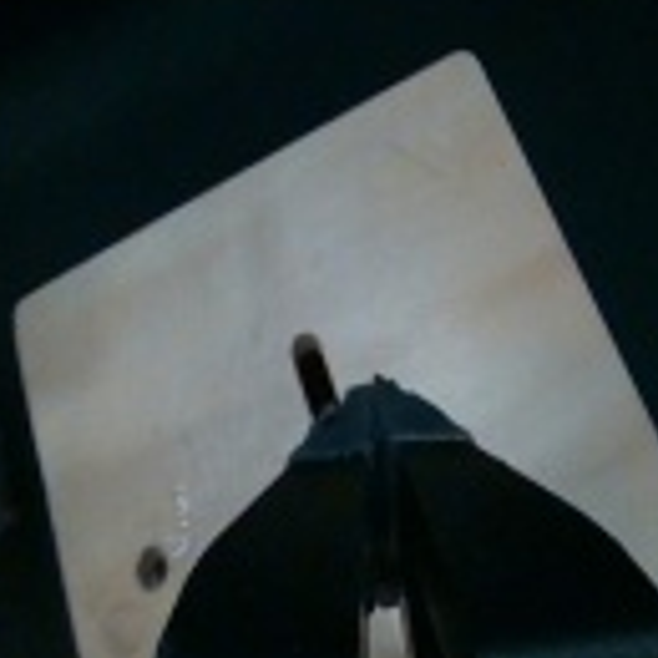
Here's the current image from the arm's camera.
depth to the surface at (x=483, y=245):
8.9 inches
the surface at (x=88, y=184) distance from lens:
15.4 inches
point-to-point distance the surface at (x=483, y=503)–the surface at (x=483, y=245):
5.3 inches
the surface at (x=78, y=296) camera range:
9.3 inches
the surface at (x=483, y=503) vs the surface at (x=488, y=270) nearer camera:
The surface at (x=483, y=503)
farther target (the surface at (x=599, y=68), the surface at (x=392, y=265)):
The surface at (x=599, y=68)
